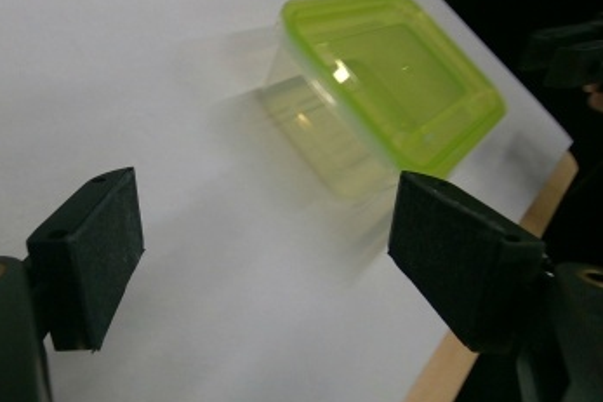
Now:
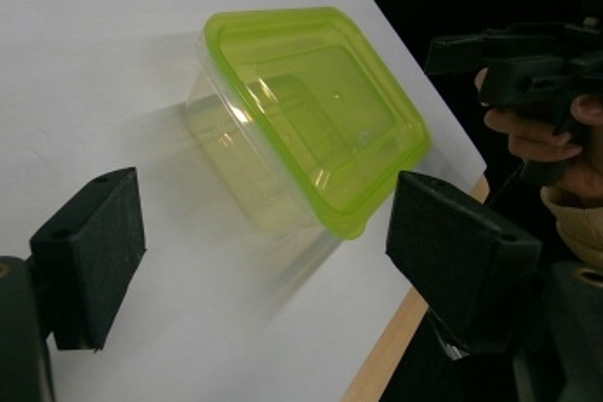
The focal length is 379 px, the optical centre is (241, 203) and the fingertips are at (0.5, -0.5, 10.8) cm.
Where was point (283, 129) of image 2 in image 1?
[363, 100]
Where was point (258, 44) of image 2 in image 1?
[327, 25]
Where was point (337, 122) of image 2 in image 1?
[409, 93]
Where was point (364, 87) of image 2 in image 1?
[430, 61]
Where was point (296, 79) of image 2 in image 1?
[366, 55]
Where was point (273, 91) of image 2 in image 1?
[349, 67]
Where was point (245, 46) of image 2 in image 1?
[316, 29]
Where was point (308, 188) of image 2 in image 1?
[393, 149]
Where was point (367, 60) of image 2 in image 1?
[430, 35]
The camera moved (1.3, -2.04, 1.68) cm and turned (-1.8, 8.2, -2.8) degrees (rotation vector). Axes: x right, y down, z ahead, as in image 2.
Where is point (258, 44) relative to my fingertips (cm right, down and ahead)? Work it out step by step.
Match in image 1: (327, 25)
Lens distortion: small
Corrected for the turn = (327, 25) rotated by (1.8, -8.2, 2.8) degrees = (281, 18)
Disparity in y = 18 - 44 = -26 px
Pixels from centre = 18 - 203 = -185 px
Depth = (focal length × move down - pixels from centre × move ahead) / disparity = (379 × (-2.04) - (-185) × 1.68) / (-26) = (-773.16 - (-310.8)) / (-26) = -462.36 / (-26) = 17.8 cm
Right of the camera = (x - centre x) × depth / focal length = (258 - 241) × 17.8 / 379 = 0.8 cm
Down from the camera = (y - centre y) × depth / focal length = (44 - 203) × 17.8 / 379 = -7.5 cm
Offset = (right, down, depth) - fingertips = (0.8, -7.5, 17.8) - (0.5, -0.5, 10.8) = (0.3, -7.0, 7.0) cm
Between the fingers? no
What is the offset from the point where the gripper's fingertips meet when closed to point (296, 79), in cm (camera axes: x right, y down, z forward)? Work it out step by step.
Match in image 1: (366, 55)
Lens distortion: small
Corrected for the turn = (366, 55) rotated by (1.8, -8.2, 2.8) degrees = (316, 52)
Disparity in y = 52 - 79 = -27 px
Pixels from centre = 52 - 203 = -151 px
Depth = (focal length × move down - pixels from centre × move ahead) / disparity = (379 × (-2.04) - (-151) × 1.68) / (-27) = (-773.16 - (-253.68)) / (-27) = -519.48 / (-27) = 19.2 cm
Right of the camera = (x - centre x) × depth / focal length = (296 - 241) × 19.2 / 379 = 2.8 cm
Down from the camera = (y - centre y) × depth / focal length = (79 - 203) × 19.2 / 379 = -6.3 cm
Offset = (right, down, depth) - fingertips = (2.8, -6.3, 19.2) - (0.5, -0.5, 10.8) = (2.3, -5.8, 8.4) cm
Between the fingers? no
